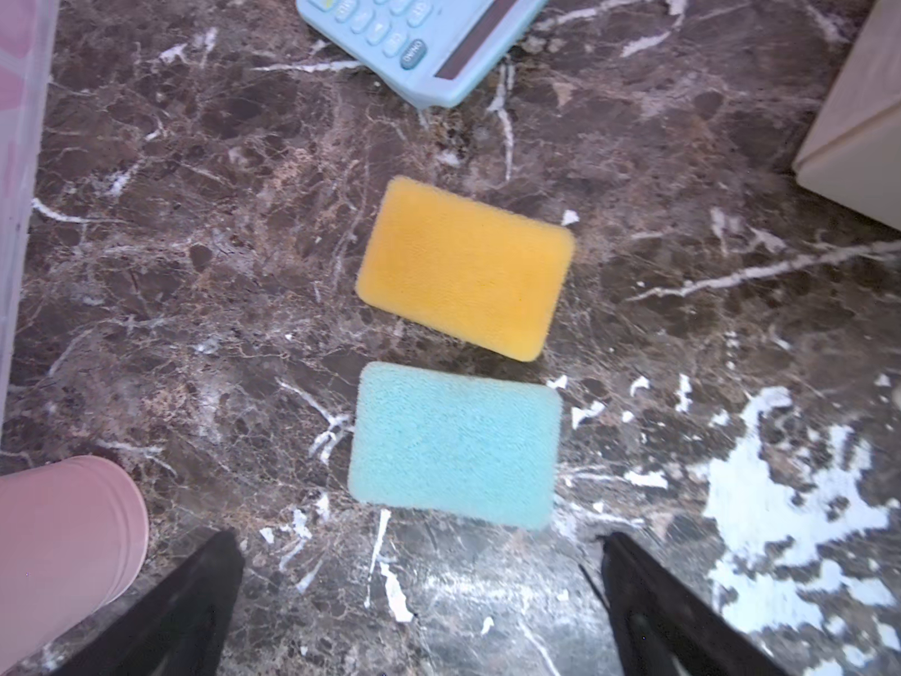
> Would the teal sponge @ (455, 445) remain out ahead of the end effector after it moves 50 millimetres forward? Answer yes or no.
Yes.
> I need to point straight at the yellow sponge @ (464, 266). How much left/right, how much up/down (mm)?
25 millimetres to the right / 27 millimetres up.
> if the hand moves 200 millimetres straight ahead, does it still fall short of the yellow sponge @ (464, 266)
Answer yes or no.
No.
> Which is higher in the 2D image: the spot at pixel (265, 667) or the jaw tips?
The jaw tips.
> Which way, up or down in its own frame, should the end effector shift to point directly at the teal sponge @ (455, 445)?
Down.
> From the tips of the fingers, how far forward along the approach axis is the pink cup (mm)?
52 millimetres.
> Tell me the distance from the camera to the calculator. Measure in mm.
217 millimetres.
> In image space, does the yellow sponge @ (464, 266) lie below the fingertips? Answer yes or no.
No.
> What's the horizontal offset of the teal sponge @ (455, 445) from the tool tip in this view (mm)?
20 millimetres to the right.
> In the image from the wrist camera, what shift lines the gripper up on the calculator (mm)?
0 millimetres to the left / 132 millimetres up.
